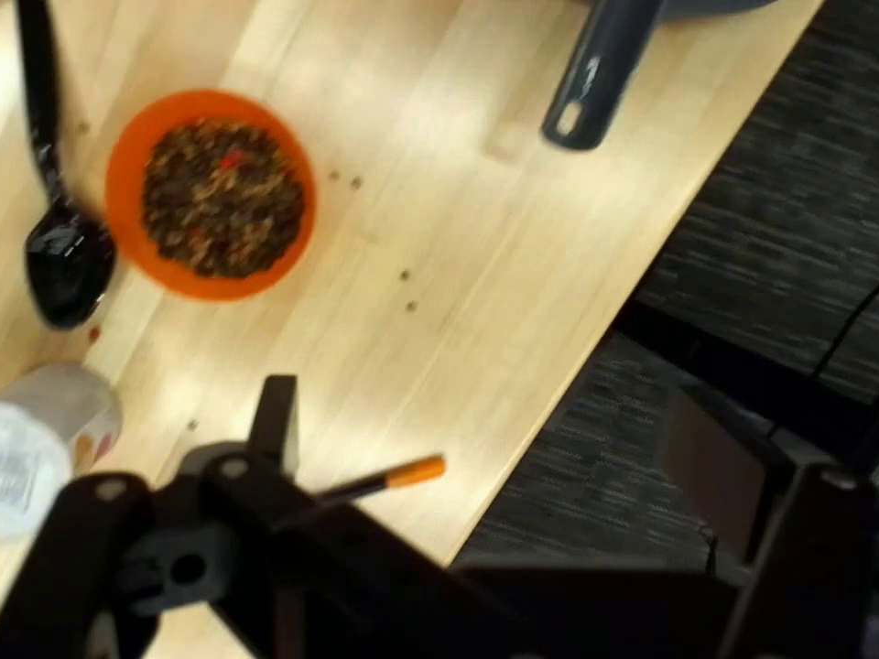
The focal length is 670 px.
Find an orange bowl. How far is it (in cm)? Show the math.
Pixel: (203, 103)
Endpoints: (105, 195), (315, 195)
Apparent size = 315 - 105 = 210 px
Physical size ~ 12.1 cm
Distance from the camera = focal length * physical size / apparent size = 670 * 12.1 / 210 = 38.6 cm
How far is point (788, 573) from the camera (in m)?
0.08
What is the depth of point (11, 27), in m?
0.41
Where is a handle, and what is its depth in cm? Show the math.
Pixel: (623, 39)
Endpoints: (573, 54), (628, 80)
Apparent size = sqrt((628 - 573)**2 + (80 - 54)**2) = 61 px
Physical size ~ 3.0 cm
Distance from the camera = focal length * physical size / apparent size = 670 * 3.0 / 61 = 33.0 cm
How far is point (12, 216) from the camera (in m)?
0.44
